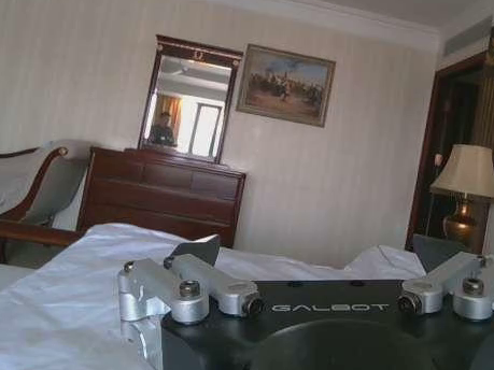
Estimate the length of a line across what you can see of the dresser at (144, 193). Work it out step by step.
True size ≈ 109.6 cm
Edges: (85, 187), (239, 203)
Size in pixels = sqrt((239 - 85)^2 + (203 - 187)^2) = 155 px
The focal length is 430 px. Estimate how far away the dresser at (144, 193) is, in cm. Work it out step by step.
Distance = focal length * true size / size in pixels = 430 * 109.6 / 155 = 304.1 cm
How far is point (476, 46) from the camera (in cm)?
318.9
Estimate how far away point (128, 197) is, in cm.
303.5
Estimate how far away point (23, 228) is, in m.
1.625
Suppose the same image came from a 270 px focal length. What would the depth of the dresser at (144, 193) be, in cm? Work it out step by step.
Distance = focal length * true size / size in pixels = 270 * 109.6 / 155 = 190.9 cm
